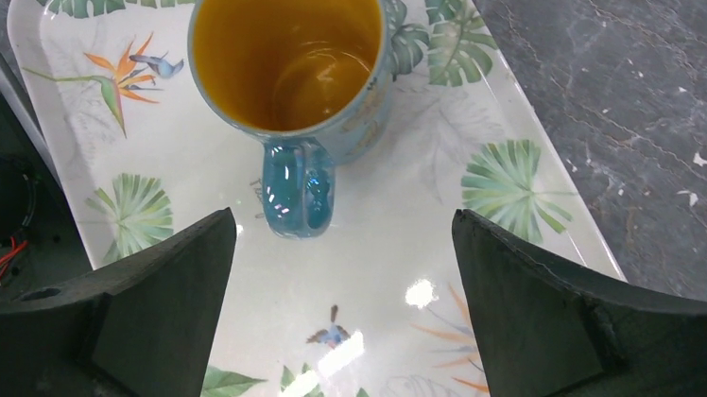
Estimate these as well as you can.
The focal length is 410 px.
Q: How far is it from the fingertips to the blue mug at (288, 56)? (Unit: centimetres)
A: 14.6 cm.
